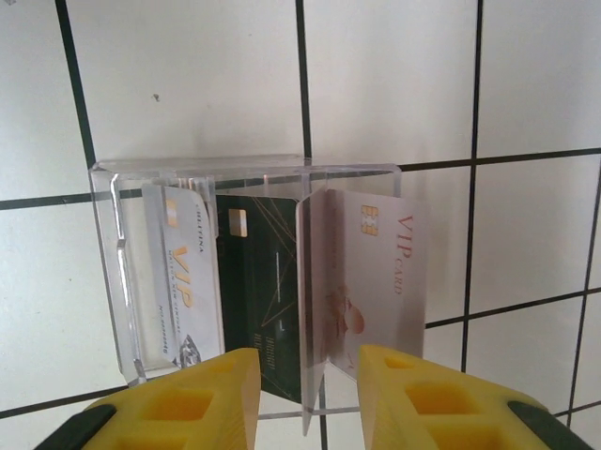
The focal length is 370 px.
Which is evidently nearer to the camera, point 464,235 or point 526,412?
point 526,412

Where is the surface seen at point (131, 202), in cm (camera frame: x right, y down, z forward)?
(-7.8, -1.2, 17.0)

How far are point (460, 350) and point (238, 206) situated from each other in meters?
0.18

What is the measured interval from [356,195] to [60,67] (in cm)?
13.3

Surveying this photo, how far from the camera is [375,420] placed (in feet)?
0.24

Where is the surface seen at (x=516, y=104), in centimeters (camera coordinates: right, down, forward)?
(12.6, -7.3, 21.4)

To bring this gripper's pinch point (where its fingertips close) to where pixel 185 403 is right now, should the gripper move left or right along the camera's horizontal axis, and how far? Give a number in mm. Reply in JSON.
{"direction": "left", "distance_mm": 24}

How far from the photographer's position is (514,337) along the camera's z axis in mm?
253

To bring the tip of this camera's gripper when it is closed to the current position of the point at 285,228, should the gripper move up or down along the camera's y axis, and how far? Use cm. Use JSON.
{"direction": "up", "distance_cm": 3.5}

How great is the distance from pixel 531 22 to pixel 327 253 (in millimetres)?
178

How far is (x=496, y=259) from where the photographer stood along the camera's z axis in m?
0.23

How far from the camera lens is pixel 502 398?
6.3 cm

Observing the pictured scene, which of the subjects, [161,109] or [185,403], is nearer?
[185,403]

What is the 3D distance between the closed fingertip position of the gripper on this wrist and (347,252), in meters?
0.07

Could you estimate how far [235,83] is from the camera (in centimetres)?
17.2

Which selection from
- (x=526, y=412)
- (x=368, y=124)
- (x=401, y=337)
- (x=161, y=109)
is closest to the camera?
(x=526, y=412)

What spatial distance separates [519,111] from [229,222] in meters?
0.18

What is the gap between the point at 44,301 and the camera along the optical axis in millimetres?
170

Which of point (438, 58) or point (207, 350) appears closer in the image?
point (207, 350)

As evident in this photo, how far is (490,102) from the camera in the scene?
209 millimetres

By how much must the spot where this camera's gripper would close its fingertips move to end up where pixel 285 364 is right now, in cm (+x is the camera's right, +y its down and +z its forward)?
(-0.8, 2.1, 6.0)

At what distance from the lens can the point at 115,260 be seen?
173 millimetres

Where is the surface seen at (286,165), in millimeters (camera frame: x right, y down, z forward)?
(-7, -31, 183)

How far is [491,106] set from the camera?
21.0 centimetres

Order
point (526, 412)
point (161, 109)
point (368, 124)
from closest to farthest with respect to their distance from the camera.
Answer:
point (526, 412) < point (161, 109) < point (368, 124)

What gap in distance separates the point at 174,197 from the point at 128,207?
0.131 ft

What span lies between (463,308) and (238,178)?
0.17 m
